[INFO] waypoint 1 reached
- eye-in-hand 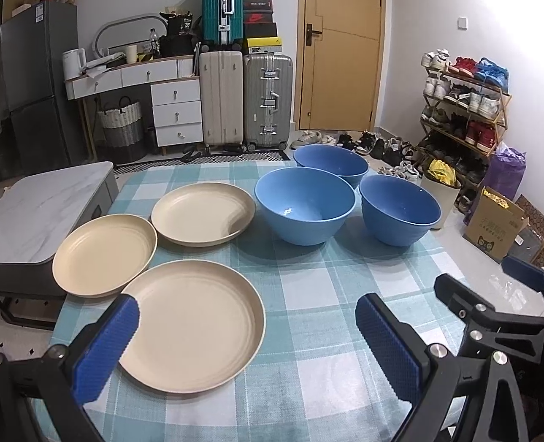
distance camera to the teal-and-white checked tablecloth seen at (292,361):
27 centimetres.
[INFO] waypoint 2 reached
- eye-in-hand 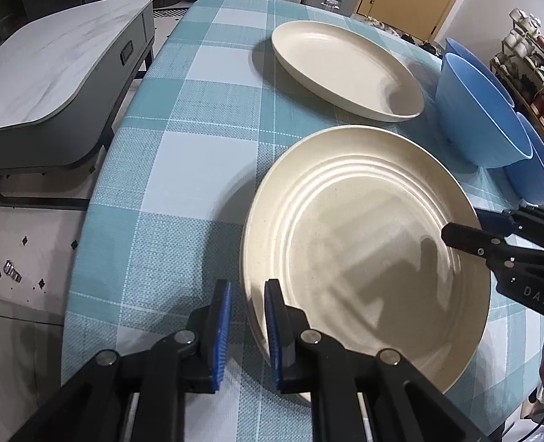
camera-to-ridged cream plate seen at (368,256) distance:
16 centimetres.
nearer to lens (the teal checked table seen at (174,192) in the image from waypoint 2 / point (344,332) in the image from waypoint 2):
Point (344,332) in the image from waypoint 2.
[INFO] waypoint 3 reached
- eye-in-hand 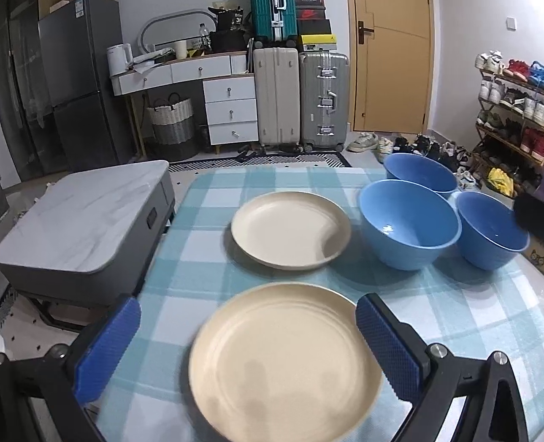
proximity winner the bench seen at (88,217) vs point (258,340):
Point (258,340).
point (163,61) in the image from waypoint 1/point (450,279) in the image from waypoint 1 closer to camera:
Point (450,279) in the image from waypoint 1.
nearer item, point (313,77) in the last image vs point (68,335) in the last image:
Point (68,335) in the last image.
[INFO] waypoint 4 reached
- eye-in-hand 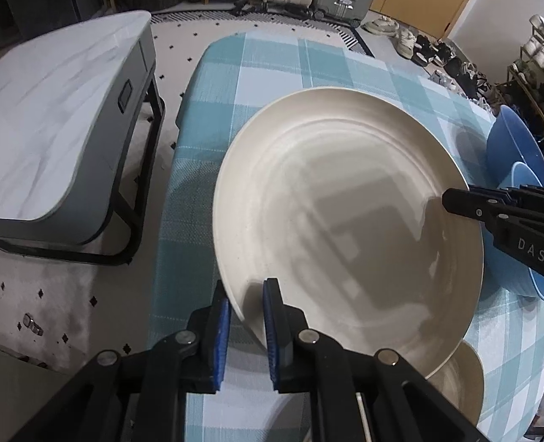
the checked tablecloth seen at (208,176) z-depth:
21 centimetres.
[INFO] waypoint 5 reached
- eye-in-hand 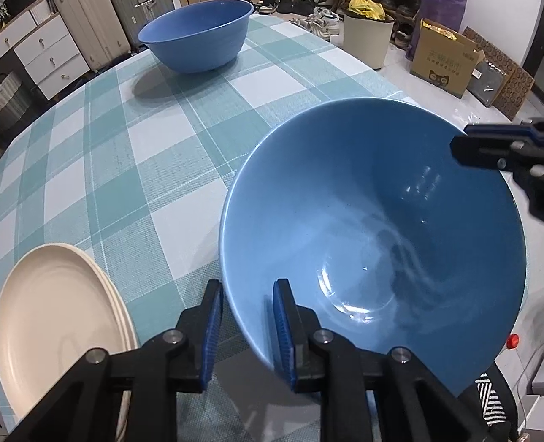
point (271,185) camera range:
15 centimetres.
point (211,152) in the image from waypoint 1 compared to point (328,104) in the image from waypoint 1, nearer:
Point (211,152) in the image from waypoint 1.
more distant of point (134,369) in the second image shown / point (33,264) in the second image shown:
Point (33,264) in the second image shown.
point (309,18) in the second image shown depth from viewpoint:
33 centimetres.
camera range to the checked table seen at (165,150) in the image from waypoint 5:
26 centimetres.
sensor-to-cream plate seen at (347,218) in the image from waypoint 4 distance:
16 centimetres.
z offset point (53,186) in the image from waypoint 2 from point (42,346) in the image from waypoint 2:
34 centimetres.
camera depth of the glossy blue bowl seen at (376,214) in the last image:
18 centimetres.
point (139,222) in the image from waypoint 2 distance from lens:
15 centimetres.
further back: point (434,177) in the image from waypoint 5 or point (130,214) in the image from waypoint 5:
Point (130,214) in the image from waypoint 5.
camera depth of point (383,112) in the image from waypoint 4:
17 centimetres.
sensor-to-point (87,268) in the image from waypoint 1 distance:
34 centimetres.
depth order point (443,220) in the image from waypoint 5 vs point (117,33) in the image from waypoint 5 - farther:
Point (117,33) in the image from waypoint 5.
